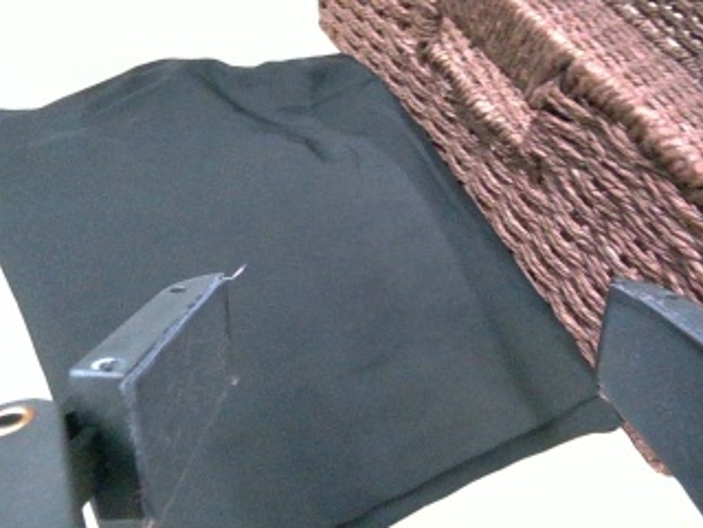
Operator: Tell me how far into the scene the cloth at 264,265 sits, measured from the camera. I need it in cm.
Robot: about 21.2 centimeters
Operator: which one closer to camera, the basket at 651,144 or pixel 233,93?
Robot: the basket at 651,144
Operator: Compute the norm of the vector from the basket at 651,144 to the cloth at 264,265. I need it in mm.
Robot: about 155 millimeters
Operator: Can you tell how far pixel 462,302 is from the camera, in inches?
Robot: about 8.3 inches
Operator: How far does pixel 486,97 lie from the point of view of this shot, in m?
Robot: about 0.224 meters
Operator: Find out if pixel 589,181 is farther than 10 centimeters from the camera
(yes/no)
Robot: yes
